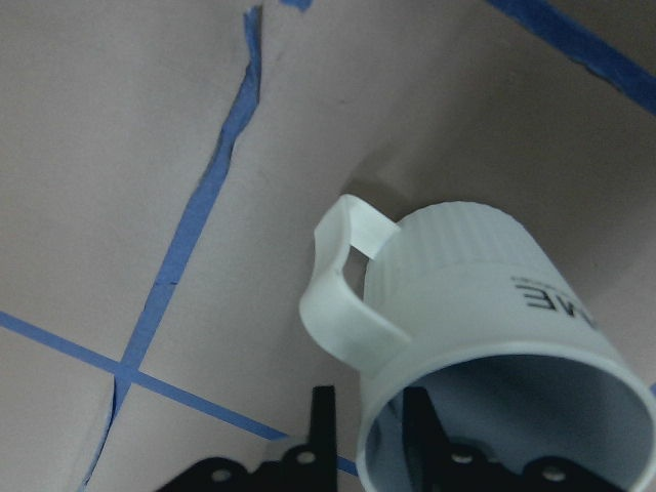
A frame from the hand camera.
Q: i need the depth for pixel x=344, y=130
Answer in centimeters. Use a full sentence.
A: The distance between the camera and pixel x=344, y=130 comes out to 18.6 centimetres.
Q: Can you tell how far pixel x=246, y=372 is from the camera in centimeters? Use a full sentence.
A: The distance between the camera and pixel x=246, y=372 comes out to 24.8 centimetres.
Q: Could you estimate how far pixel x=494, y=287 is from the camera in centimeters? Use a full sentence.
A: Looking through the camera, pixel x=494, y=287 is about 13.2 centimetres away.
